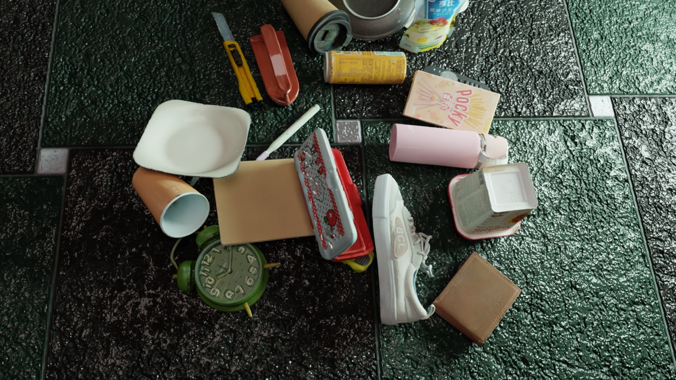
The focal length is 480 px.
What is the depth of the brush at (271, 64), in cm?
85.7
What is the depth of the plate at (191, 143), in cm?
78.5
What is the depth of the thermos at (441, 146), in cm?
83.6
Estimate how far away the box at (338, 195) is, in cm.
75.1
